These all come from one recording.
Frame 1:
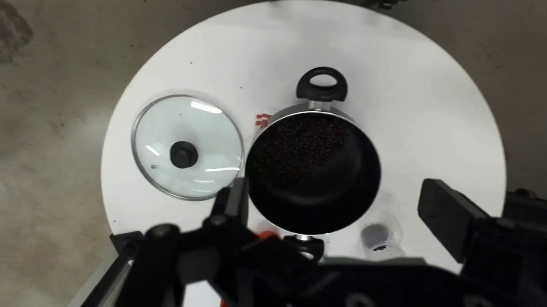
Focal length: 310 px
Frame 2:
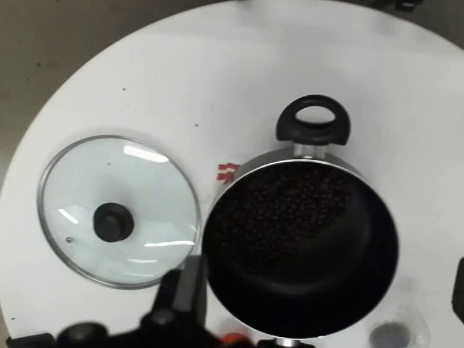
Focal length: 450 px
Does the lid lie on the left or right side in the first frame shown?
left
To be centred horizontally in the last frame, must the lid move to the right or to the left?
right
